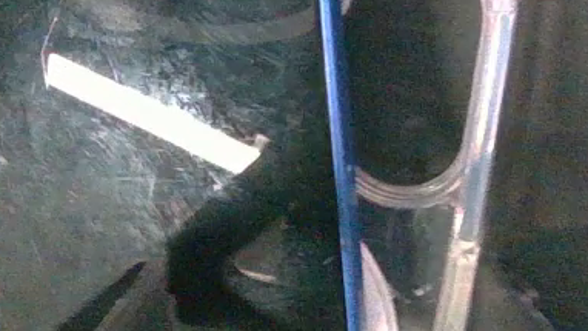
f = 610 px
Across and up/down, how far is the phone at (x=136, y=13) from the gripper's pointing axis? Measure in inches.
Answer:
left 1.1 inches and up 1.6 inches
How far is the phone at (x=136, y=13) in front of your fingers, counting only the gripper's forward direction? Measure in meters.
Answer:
0.014 meters
